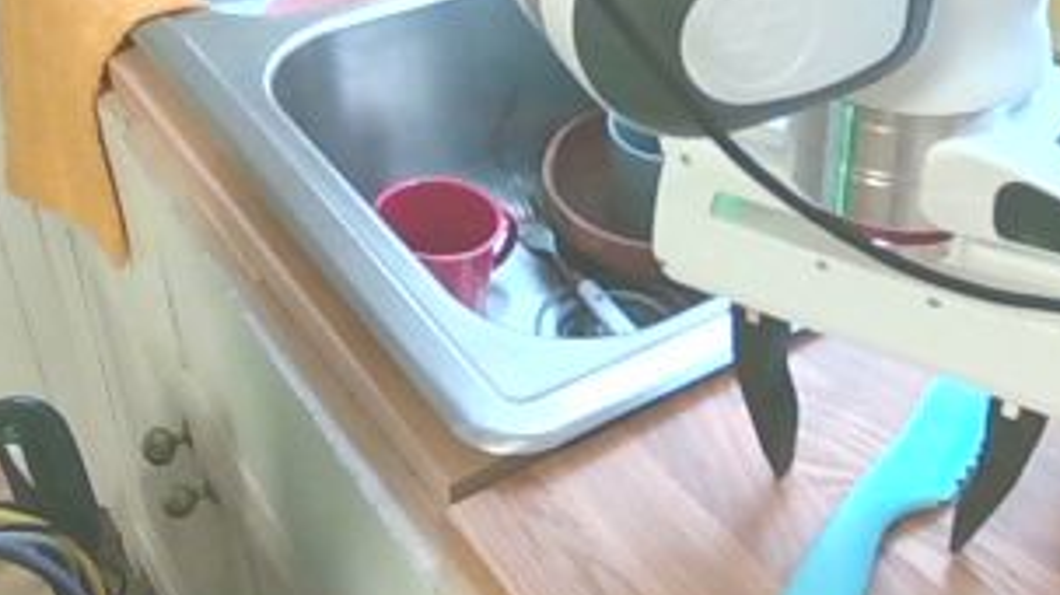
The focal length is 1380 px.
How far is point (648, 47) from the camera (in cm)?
37.9
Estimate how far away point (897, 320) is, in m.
0.515
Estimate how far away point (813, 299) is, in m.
0.534
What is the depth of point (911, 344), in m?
0.516
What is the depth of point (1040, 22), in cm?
44.1
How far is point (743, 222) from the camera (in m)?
0.538
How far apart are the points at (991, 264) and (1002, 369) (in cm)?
5.2
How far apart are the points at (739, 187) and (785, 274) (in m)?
0.039
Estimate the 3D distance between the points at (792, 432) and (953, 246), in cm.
15.3
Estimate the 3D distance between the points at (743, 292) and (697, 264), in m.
0.022
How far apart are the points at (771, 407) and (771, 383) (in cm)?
1.4
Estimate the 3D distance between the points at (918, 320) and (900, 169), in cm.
8.2
